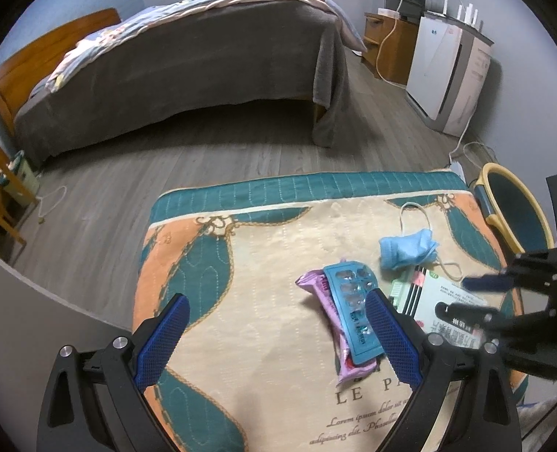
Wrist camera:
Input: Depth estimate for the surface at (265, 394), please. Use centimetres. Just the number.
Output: 16.2
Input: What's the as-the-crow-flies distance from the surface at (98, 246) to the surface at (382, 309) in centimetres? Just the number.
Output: 73.5
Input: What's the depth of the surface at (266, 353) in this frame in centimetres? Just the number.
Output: 18.5
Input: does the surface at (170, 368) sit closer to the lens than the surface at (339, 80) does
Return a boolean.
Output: true
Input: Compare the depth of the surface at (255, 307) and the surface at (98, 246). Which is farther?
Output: surface at (98, 246)
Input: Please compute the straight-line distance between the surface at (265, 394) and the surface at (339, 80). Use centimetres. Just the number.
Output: 73.1
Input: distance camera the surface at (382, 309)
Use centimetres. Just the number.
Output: 9.0
